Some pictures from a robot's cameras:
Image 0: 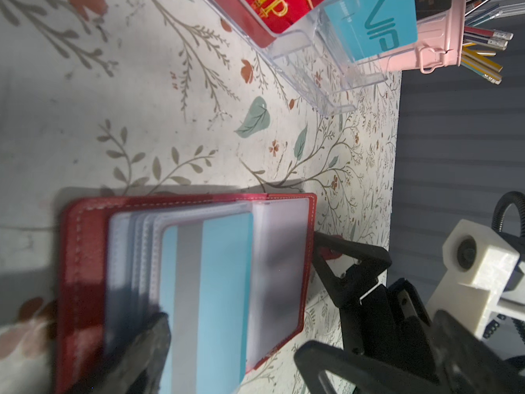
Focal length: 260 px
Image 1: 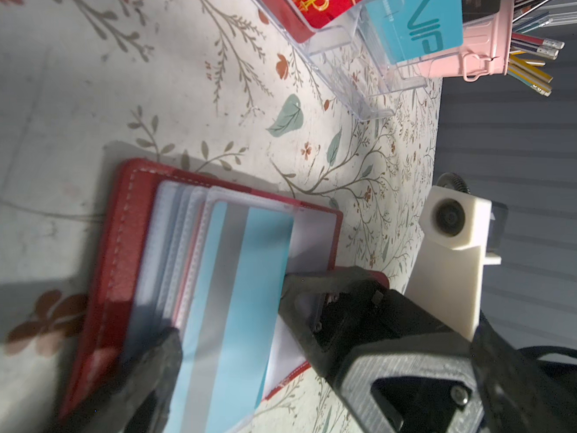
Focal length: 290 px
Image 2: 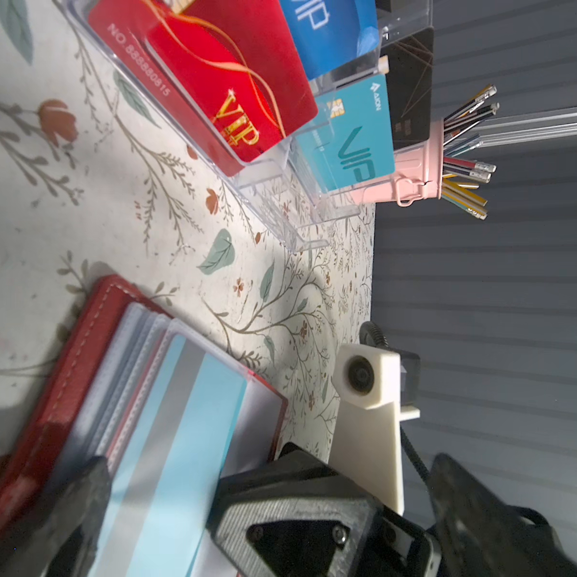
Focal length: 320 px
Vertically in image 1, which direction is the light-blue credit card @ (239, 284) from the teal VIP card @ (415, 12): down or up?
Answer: down
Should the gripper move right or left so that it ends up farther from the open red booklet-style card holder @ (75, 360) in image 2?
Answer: right
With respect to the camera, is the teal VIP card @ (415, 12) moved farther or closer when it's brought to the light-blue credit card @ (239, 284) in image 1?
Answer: closer
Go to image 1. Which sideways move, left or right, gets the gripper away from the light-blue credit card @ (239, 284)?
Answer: right
